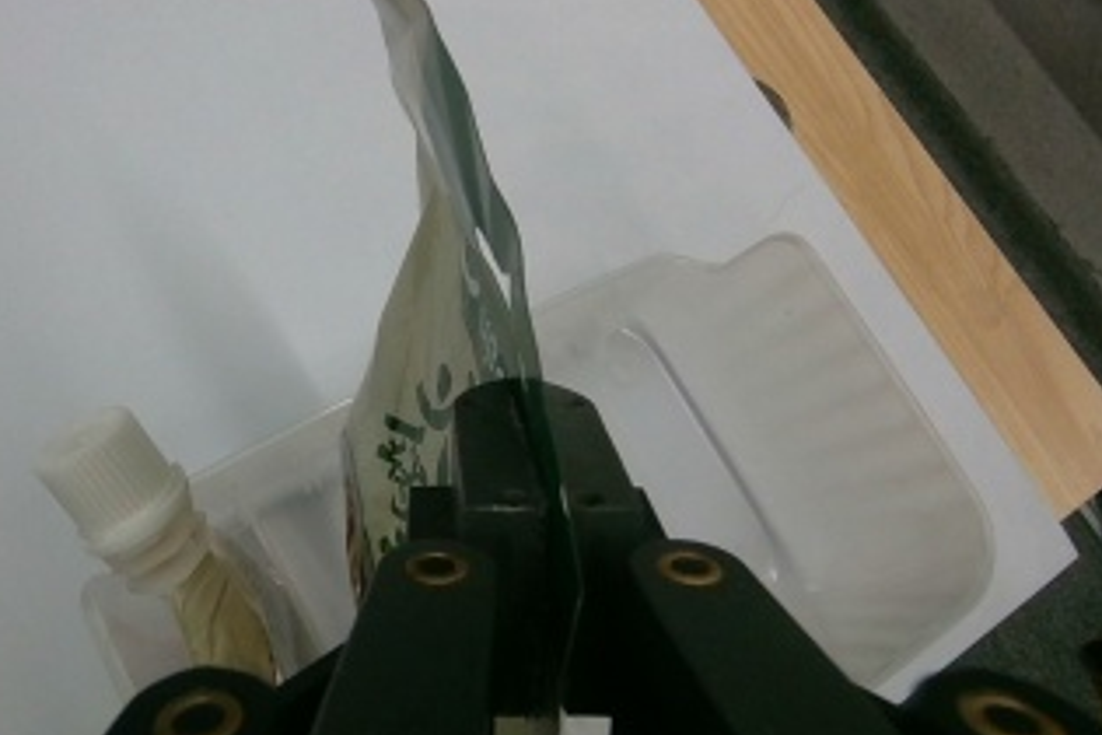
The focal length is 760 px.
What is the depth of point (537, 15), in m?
0.361
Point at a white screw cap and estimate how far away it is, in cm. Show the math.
Position in the image: (120, 488)
Edge pixels: (74, 428), (186, 576)
Apparent size = sqrt((186 - 74)**2 + (576 - 428)**2) = 186 px
Actual size ~ 2.9 cm
Depth = focal length * actual size / apparent size = 760 * 2.9 / 186 = 11.8 cm
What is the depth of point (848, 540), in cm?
27.9
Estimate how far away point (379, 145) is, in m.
0.326
